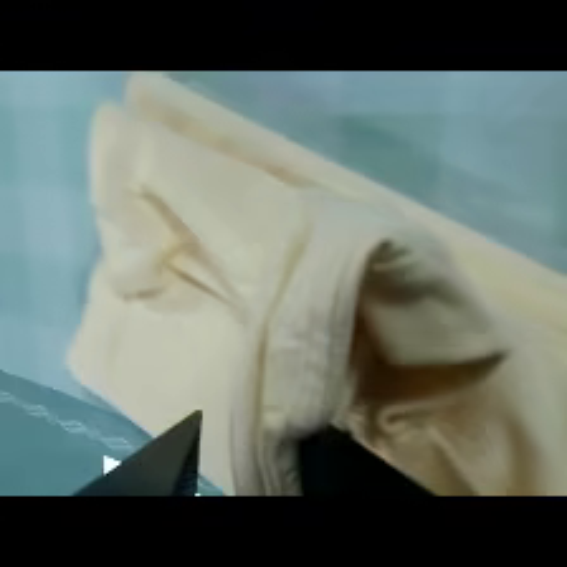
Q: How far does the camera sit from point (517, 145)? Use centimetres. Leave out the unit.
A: 19.9
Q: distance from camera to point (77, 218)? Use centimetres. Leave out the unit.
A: 33.6
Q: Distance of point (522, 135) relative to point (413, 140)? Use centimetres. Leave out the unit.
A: 3.8
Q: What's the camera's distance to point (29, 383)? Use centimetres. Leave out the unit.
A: 39.5
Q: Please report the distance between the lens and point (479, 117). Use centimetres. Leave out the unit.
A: 20.5
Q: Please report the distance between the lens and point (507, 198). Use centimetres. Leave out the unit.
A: 20.4
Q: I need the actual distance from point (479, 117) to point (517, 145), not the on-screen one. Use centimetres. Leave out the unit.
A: 1.7
